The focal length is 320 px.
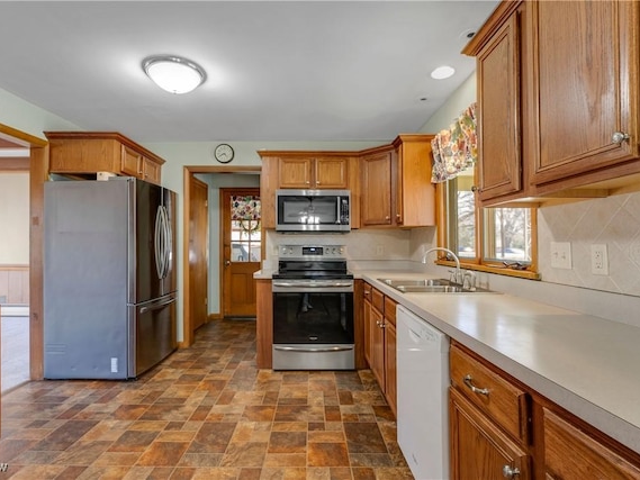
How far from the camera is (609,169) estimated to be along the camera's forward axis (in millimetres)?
879

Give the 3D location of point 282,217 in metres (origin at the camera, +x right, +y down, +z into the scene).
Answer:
(-0.40, -0.24, 3.32)

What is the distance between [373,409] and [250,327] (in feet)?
8.59

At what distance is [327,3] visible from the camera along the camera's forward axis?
1629 millimetres

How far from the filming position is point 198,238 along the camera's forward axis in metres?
4.40

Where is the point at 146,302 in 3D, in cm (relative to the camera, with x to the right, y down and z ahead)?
(-160, 58, 287)

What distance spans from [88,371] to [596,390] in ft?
11.1

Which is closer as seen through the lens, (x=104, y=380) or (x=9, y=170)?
(x=104, y=380)

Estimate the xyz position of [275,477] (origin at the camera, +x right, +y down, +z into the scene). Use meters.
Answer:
(-0.23, 1.22, 1.63)

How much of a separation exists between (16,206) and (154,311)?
405cm

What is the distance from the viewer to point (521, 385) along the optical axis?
85 cm

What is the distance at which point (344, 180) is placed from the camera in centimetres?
346

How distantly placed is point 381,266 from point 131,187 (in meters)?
2.68

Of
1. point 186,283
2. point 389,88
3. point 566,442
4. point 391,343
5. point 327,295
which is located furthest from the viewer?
point 186,283

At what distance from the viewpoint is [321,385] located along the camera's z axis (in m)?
2.74

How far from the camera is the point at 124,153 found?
2944 millimetres

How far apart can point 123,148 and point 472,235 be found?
10.4 feet

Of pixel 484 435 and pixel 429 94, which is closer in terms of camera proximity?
pixel 484 435

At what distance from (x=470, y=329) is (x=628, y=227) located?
670mm

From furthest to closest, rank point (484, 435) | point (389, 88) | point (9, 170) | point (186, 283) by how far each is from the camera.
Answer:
point (9, 170) > point (186, 283) > point (389, 88) > point (484, 435)

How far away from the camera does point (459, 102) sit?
2.56m

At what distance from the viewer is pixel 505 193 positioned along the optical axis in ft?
4.50
